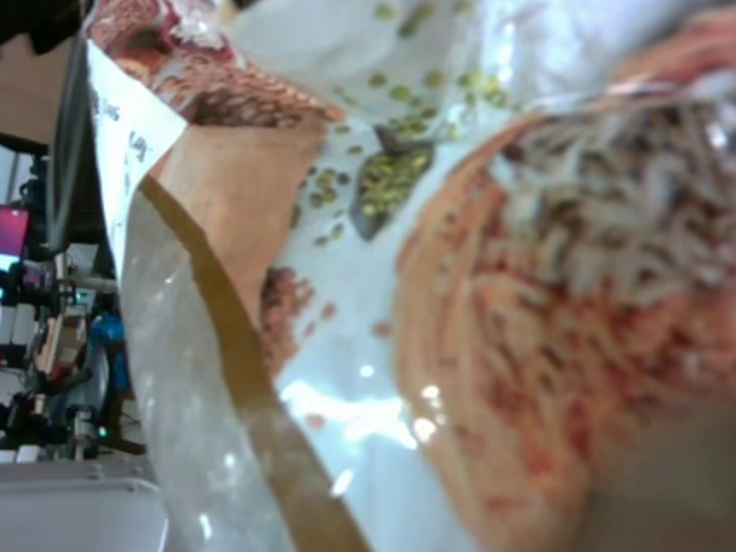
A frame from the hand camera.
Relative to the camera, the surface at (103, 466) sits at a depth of 40.2 cm.
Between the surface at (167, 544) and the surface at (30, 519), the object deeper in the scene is the surface at (167, 544).
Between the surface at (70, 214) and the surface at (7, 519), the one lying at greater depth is the surface at (70, 214).
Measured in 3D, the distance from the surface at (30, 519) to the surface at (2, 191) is 327.7 cm.
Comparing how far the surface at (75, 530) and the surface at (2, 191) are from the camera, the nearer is the surface at (75, 530).
